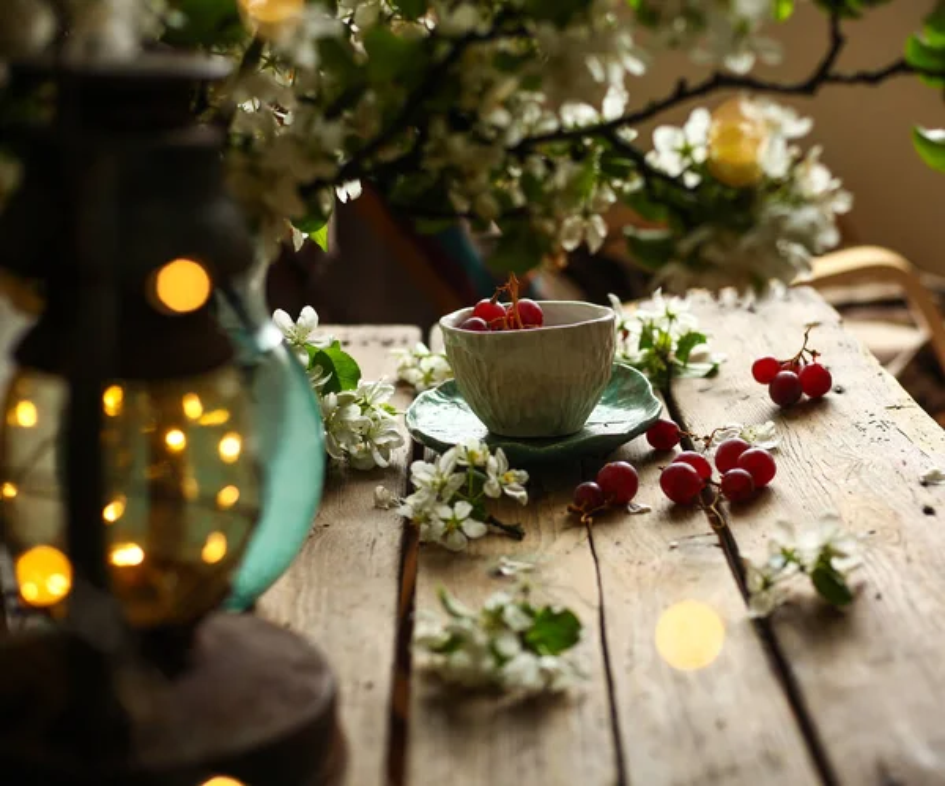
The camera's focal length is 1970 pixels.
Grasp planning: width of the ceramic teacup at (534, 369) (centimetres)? 8.7 centimetres
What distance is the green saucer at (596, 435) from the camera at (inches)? 43.4 inches
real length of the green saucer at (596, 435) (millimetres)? 147 millimetres
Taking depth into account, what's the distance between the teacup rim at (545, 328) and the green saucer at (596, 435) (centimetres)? 7.4 centimetres
